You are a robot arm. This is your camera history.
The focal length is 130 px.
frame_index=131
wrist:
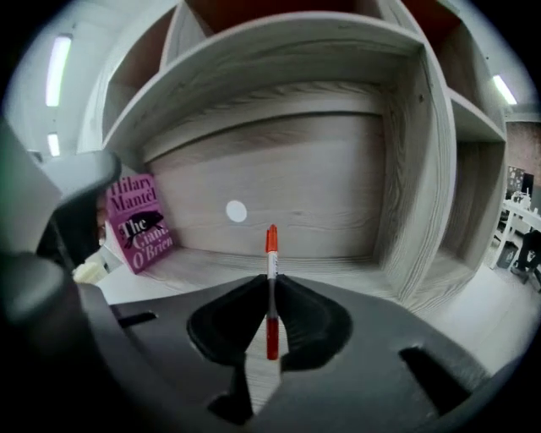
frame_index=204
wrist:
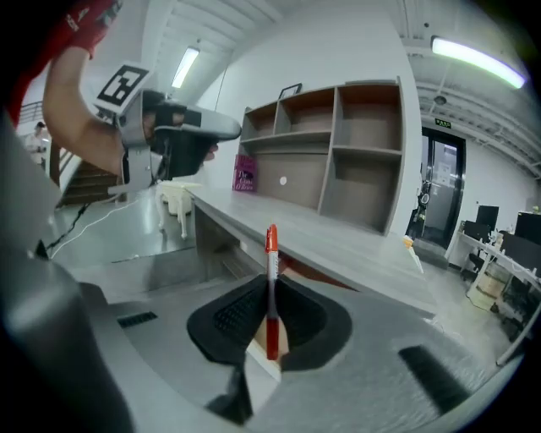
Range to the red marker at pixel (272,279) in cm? about 10.6 cm
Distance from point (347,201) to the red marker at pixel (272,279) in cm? about 54.0 cm
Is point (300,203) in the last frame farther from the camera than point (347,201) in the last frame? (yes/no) yes
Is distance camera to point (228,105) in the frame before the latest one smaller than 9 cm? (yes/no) no
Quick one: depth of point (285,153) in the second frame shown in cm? about 70.7 cm
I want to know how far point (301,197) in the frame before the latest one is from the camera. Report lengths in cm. about 23.3 cm
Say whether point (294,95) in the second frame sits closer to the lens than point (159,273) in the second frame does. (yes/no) yes
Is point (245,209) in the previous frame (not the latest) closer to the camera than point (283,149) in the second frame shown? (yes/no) yes
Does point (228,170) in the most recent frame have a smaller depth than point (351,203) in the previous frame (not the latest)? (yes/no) no
